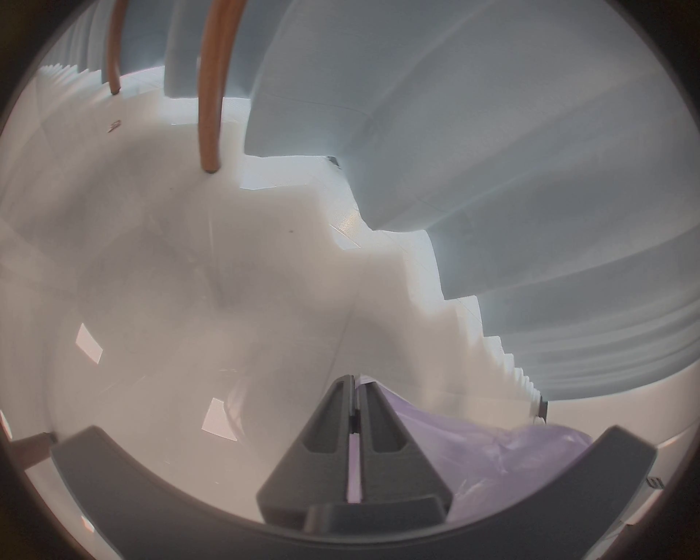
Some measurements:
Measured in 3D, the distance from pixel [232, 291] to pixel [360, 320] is 16.9 centimetres.
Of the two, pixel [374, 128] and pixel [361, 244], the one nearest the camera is pixel [374, 128].
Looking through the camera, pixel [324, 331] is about 23.2 centimetres away.
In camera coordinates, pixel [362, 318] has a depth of 26.8 centimetres.
